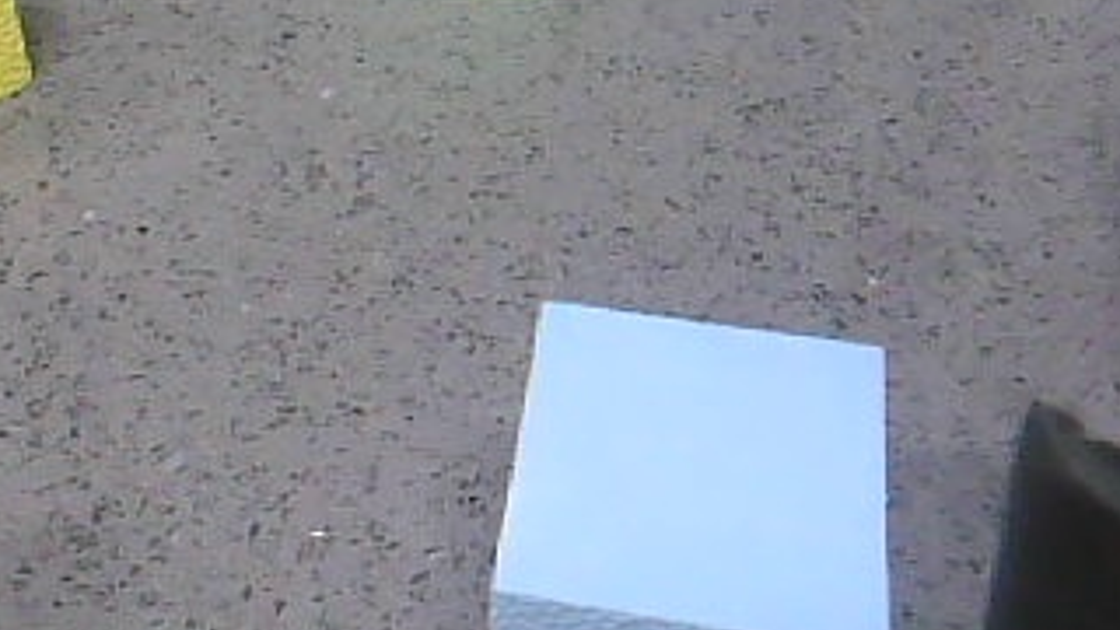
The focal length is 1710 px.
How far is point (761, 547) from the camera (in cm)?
26.7
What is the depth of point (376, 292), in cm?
39.0
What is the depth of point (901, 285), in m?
0.39
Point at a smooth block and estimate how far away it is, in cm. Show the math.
Location: (687, 589)
Edge pixels: (502, 546), (887, 599)
Size in pixels = √((887 − 502)² + (599 − 546)²) = 389 px
Real size ≈ 5.9 cm
Distance from the camera = focal length × real size / size in pixels = 1710 × 5.9 / 389 = 25.9 cm
